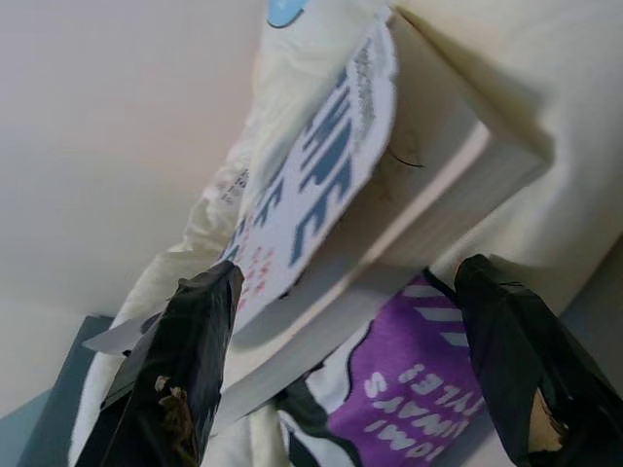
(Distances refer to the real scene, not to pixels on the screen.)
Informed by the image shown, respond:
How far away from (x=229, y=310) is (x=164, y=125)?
2.744 feet

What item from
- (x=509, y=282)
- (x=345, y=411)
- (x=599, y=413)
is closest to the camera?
(x=599, y=413)

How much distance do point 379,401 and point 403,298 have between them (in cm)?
3.7

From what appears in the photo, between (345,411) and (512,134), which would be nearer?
(512,134)

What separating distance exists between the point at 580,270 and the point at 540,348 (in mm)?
49

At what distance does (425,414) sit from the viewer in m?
0.13

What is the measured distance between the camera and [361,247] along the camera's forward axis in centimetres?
11.5

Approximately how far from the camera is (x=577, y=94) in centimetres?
8.9

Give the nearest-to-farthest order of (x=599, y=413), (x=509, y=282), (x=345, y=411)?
1. (x=599, y=413)
2. (x=509, y=282)
3. (x=345, y=411)

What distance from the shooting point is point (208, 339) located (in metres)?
0.08

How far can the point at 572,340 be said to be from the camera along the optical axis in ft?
0.24

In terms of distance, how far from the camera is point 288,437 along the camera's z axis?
15.3 centimetres

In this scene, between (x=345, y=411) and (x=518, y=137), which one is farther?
(x=345, y=411)

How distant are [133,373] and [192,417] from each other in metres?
0.01

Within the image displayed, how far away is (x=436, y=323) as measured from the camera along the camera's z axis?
116 mm

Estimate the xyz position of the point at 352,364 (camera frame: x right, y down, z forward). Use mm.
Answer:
(13, 45, 129)

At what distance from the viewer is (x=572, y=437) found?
6.1 cm

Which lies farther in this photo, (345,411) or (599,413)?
(345,411)

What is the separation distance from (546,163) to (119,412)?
0.10 m

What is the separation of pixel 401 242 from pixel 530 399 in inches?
1.93

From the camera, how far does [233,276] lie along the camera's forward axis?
0.342ft

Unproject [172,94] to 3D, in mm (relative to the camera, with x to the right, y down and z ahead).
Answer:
(-289, -276, 811)

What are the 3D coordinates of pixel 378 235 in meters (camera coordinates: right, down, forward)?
(0.019, 0.002, 0.111)
